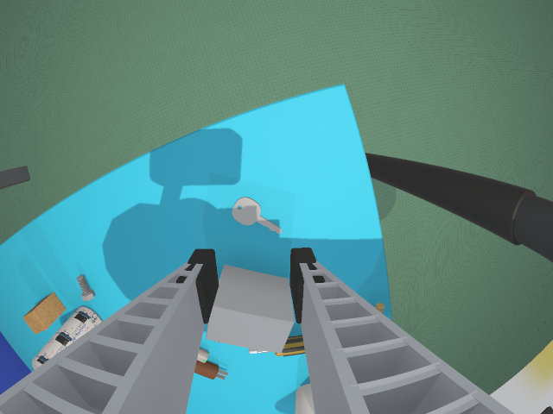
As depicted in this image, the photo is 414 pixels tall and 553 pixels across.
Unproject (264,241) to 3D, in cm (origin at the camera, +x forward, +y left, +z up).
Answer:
(24.7, 1.2, -3.6)

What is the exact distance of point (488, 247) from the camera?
48.34 inches

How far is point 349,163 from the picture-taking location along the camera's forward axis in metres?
0.23

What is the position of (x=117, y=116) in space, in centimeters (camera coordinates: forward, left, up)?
(96.2, 77.3, 44.0)

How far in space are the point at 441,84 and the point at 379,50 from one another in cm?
39.0

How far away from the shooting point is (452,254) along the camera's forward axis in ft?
4.00

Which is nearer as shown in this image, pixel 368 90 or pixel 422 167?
pixel 422 167

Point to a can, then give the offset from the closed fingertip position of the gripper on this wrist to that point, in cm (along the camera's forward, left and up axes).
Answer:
[67, 334], offset (10.0, 26.6, -14.1)

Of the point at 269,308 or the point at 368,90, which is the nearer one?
the point at 269,308

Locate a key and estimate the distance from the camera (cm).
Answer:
(251, 214), 23.5 cm

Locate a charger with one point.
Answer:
(209,370)

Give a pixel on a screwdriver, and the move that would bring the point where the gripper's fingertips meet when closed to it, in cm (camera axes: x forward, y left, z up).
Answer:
[289, 348], offset (15.5, -2.7, -14.4)

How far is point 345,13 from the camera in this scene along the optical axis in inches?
34.04

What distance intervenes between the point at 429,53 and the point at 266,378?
4.766ft

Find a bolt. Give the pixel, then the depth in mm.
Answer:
(85, 289), 248 mm

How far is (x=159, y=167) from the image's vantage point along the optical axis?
0.22m

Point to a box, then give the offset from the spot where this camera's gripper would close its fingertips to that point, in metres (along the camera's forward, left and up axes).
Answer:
(251,310), offset (0.083, 0.010, -0.059)

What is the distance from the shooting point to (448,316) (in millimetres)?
1366

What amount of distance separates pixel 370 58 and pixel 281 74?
0.43 metres

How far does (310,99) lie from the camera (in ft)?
0.69

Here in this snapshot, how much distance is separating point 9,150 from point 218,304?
6.679ft

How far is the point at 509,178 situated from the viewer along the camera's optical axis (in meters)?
1.10

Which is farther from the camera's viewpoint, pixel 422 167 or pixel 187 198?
pixel 422 167
